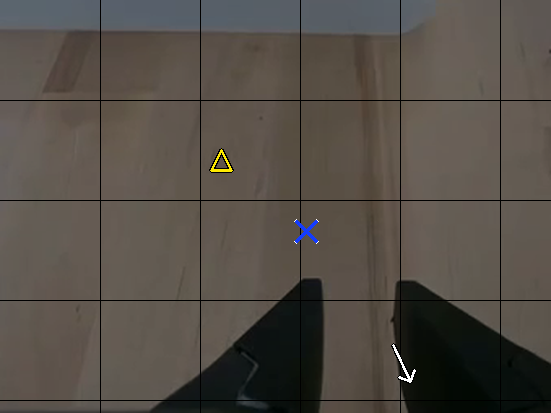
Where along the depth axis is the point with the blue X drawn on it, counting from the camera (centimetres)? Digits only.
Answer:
16.0
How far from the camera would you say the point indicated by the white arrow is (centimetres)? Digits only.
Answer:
8.9
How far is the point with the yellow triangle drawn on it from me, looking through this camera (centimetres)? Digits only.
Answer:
17.8
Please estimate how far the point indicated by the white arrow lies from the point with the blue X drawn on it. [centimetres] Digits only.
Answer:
7.5
